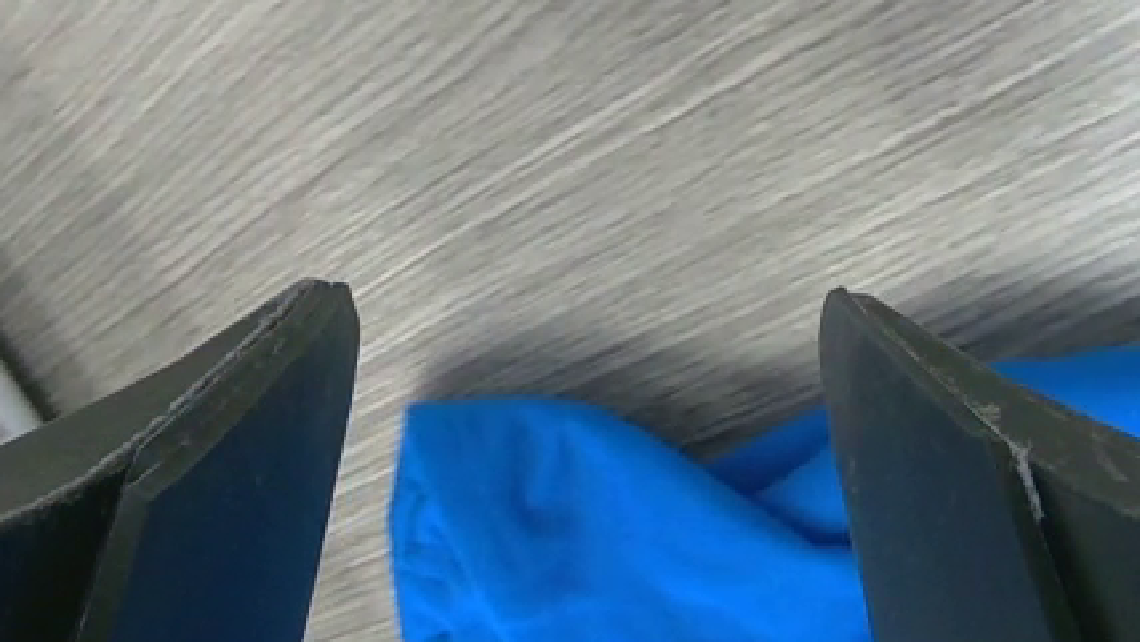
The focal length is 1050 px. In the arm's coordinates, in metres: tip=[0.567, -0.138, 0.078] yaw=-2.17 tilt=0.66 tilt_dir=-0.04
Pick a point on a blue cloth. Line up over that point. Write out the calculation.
Blue cloth: pixel (651, 611)
Spot straight below the gripper: (699, 185)
Error right in the image ~ -0.002 m
Error up in the image ~ -0.085 m
Image right, in the arm's axes = (cos(yaw), sin(yaw)) = (cos(-2.17), sin(-2.17)) = (-0.564, -0.826)
Image up, in the arm's axes = (-sin(yaw), cos(yaw)) = (0.826, -0.564)
Move = error right * image right + error up * image up = -0.002 * (-0.564, -0.826) + (-0.085) * (0.826, -0.564) = (-0.069, 0.050) m
New position = tip + move = (0.567, -0.138) + (-0.069, 0.050) = (0.498, -0.088) m
Distance to move = sqrt((-0.069)**2 + 0.050**2) = 0.085 m
Lined up already (within 0.02 m)? 0.085 >= 0.02, so no
